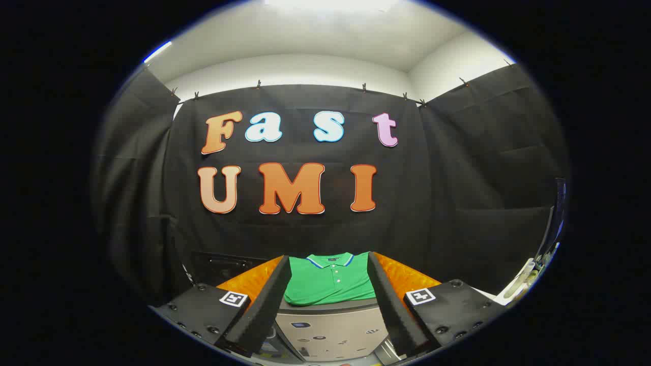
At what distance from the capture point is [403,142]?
106.2cm

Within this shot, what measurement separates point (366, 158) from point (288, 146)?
0.479 meters

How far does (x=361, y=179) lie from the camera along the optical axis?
96.3 centimetres

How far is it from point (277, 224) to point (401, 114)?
1268 mm

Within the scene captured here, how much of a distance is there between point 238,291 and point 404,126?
133.8 cm

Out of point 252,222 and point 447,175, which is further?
point 447,175

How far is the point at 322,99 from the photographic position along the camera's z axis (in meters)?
0.979

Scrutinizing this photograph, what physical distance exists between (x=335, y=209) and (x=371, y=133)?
23.83 inches

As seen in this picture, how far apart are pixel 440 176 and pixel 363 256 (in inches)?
35.00

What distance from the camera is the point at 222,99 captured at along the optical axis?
0.827m

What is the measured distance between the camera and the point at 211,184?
794mm

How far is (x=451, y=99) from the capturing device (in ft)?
2.734

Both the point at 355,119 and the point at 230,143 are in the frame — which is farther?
the point at 355,119

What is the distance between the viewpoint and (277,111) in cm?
91.0

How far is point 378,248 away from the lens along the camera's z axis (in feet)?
3.128

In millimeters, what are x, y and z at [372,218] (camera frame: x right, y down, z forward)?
(258, 228, 959)

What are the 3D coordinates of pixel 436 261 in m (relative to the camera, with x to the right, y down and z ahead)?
(0.791, 0.639, 0.894)

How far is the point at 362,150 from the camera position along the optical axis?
0.985 metres

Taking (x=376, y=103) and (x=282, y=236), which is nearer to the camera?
(x=282, y=236)

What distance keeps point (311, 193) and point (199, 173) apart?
0.737 meters

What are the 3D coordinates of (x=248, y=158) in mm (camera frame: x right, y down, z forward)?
(-467, -180, 849)
